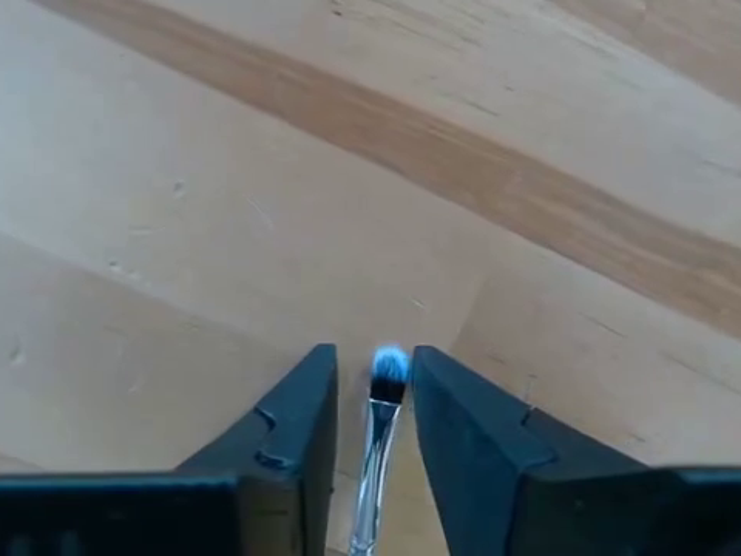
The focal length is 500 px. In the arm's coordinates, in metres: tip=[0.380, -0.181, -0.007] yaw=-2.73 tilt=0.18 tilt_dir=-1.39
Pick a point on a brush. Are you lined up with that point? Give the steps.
Brush: pixel (389, 369)
Where the gripper would land: (382, 366)
Error right in the image ≈ 0.000 m
Error up in the image ≈ 0.001 m
Image right, in the arm's axes = (cos(yaw), sin(yaw)) = (cos(-2.73), sin(-2.73)) = (-0.916, -0.400)
Image up, in the arm's axes = (-sin(yaw), cos(yaw)) = (0.400, -0.916)
Move = error right × image right + error up × image up = 0.000 × (-0.916, -0.400) + 0.001 × (0.400, -0.916) = (0.000, -0.001) m
New position = tip + move = (0.380, -0.181) + (0.000, -0.001) = (0.380, -0.182) m
Length of the move = √(0.000² + (-0.001)²) = 0.001 m
Lined up (within 0.02 m)? 0.001 < 0.02, so yes
